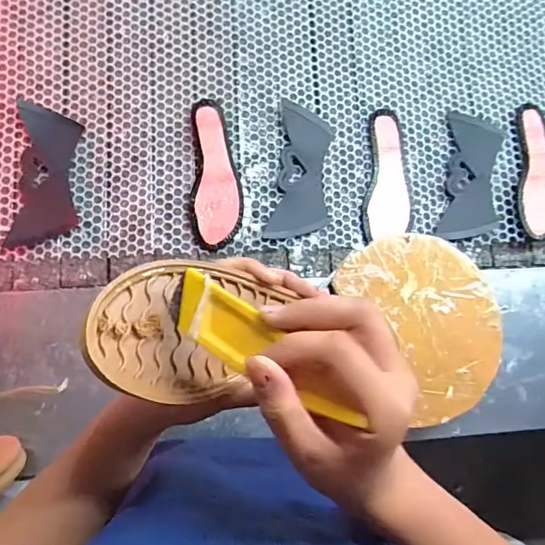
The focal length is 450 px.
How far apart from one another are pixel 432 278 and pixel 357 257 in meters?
0.104

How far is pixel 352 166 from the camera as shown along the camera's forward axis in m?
0.719

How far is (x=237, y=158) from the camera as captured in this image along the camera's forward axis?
69.7cm

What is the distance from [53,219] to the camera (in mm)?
652

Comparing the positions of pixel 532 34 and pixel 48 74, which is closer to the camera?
pixel 48 74

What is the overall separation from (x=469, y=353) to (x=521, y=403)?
0.529 feet

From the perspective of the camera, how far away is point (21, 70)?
2.235ft

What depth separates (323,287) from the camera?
58.6cm

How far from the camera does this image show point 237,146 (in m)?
0.699

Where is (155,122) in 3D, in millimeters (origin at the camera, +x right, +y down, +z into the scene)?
(-179, -230, 694)

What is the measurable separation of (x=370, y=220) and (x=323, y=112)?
192 millimetres

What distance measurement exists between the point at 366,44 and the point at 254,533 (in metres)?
0.745

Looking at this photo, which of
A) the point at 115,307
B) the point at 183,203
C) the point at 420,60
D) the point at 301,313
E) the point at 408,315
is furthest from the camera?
the point at 420,60

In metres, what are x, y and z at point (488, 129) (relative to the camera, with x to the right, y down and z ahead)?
(0.358, -0.237, 0.746)

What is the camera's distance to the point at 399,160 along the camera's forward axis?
28.14 inches

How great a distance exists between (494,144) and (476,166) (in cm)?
5.1

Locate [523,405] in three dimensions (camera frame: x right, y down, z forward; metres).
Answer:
(0.373, 0.198, 0.671)

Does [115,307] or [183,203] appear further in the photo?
[183,203]

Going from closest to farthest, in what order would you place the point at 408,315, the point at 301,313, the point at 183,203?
the point at 301,313 < the point at 408,315 < the point at 183,203

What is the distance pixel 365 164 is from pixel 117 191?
0.387 metres

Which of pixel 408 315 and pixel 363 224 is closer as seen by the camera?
pixel 408 315

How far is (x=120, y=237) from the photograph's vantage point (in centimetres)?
66.0

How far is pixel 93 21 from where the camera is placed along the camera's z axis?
0.702m
